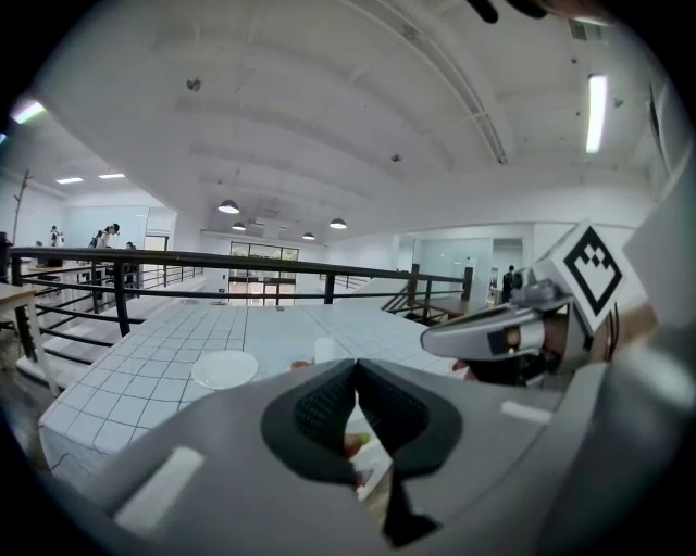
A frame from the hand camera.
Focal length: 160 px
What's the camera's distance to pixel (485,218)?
Its depth is about 2.550 metres.
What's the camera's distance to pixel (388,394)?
Its depth is about 0.072 metres.
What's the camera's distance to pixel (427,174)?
Its depth is about 3.424 metres.
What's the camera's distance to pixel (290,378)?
Its depth is about 0.069 metres.
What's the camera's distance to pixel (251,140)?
Its depth is about 2.423 metres.
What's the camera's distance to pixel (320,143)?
Its depth is about 2.756 metres.
